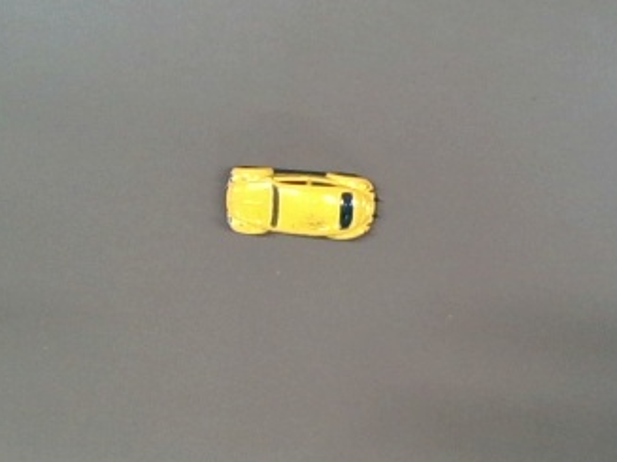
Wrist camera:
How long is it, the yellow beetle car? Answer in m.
About 0.102 meters.
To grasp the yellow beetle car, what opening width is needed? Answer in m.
Somewhere near 0.044 meters.
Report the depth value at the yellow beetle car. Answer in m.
About 0.502 meters.
